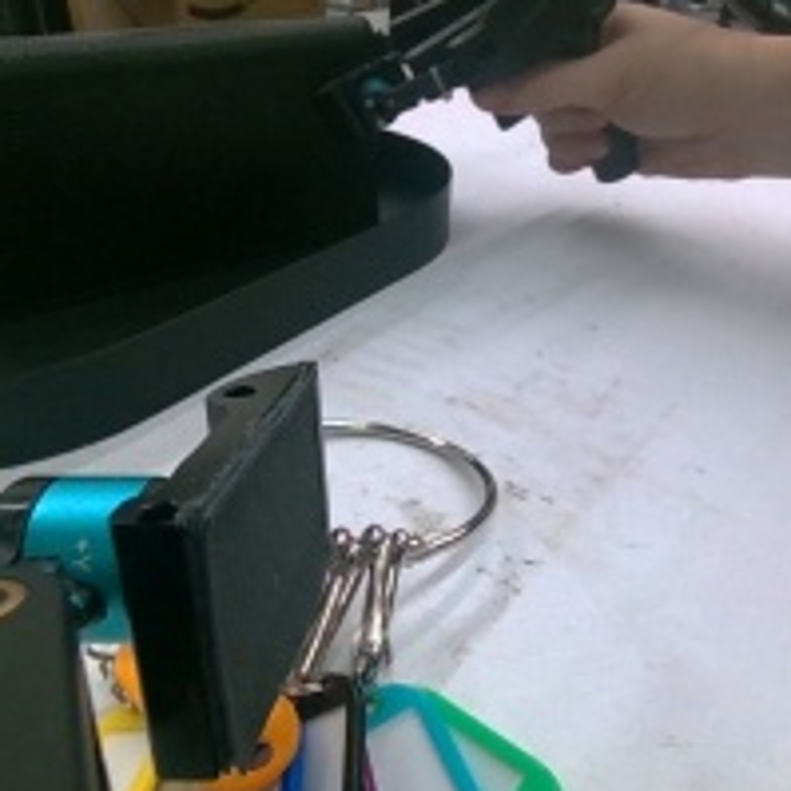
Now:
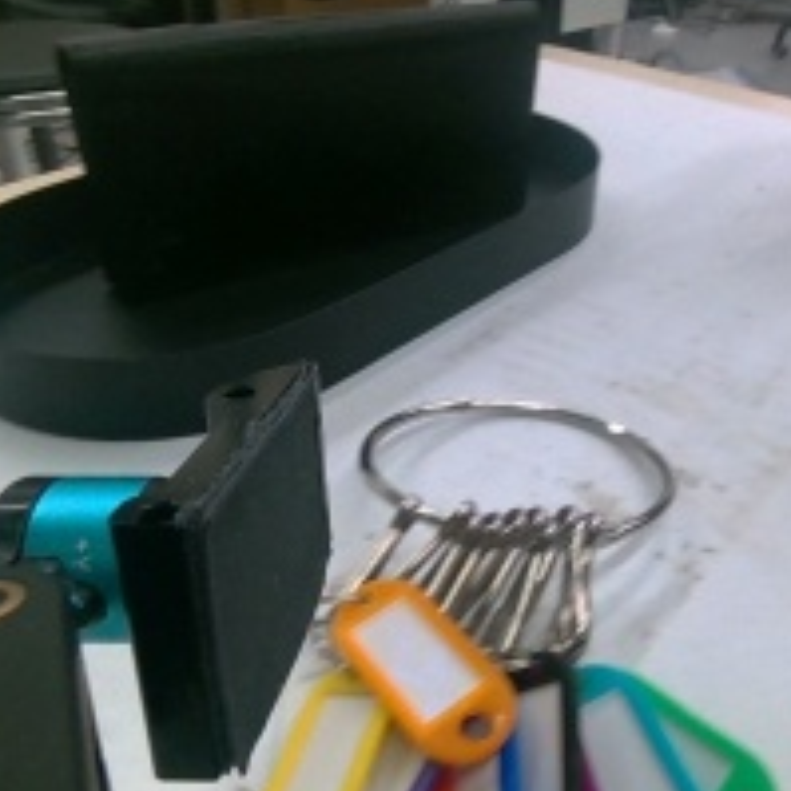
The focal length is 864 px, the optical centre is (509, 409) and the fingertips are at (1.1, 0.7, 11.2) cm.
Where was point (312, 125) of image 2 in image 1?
[140, 143]
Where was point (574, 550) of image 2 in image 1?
[378, 569]
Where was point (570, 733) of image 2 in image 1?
[354, 757]
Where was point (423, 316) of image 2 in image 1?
[264, 336]
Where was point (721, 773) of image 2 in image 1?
[512, 786]
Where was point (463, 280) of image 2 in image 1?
[306, 300]
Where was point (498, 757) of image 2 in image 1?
[279, 786]
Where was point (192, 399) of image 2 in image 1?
[16, 428]
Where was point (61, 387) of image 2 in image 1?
out of view
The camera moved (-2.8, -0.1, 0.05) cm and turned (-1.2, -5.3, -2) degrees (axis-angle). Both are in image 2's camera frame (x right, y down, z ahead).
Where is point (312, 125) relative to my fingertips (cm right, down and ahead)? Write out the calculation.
Same point in image 1: (140, 143)
Lens distortion: small
Corrected for the turn = (140, 143) rotated by (1.2, 5.3, 2) degrees = (238, 121)
Parallax in x = 238 - 312 = -74 px
Pixels from centre = 238 - 509 = -271 px
Depth = (focal length * move right - pixels from centre * move ahead) / parallax = (864 * (-2.8) - (-271) * 0.05) / (-74) = (-2419.2 - (-13.55)) / (-74) = -2405.65 / (-74) = 32.5 cm
Right of the camera = (x - centre x) * depth / focal length = (312 - 509) * 32.5 / 864 = -7.4 cm
Down from the camera = (y - centre y) * depth / focal length = (125 - 409) * 32.5 / 864 = -10.7 cm
From the fingertips = (right, down, depth) - fingertips = (-7.4, -10.7, 32.5) - (1.1, 0.7, 11.2) = (-8.5, -11.4, 21.3) cm
Between the fingers? no
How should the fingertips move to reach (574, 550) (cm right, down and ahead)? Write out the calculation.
Same point in image 1: (378, 569)
Lens distortion: small
Corrected for the turn = (378, 569) rotated by (1.2, 5.3, 2) degrees = (454, 546)
Parallax in x = 454 - 574 = -120 px
Pixels from centre = 454 - 509 = -55 px
Depth = (focal length * move right - pixels from centre * move ahead) / parallax = (864 * (-2.8) - (-55) * 0.05) / (-120) = (-2419.2 - (-2.75)) / (-120) = -2416.45 / (-120) = 20.1 cm
Right of the camera = (x - centre x) * depth / focal length = (574 - 509) * 20.1 / 864 = 1.5 cm
Down from the camera = (y - centre y) * depth / focal length = (550 - 409) * 20.1 / 864 = 3.3 cm
From the fingertips = (right, down, depth) - fingertips = (1.5, 3.3, 20.1) - (1.1, 0.7, 11.2) = (0.4, 2.6, 8.9) cm
Between the fingers? no
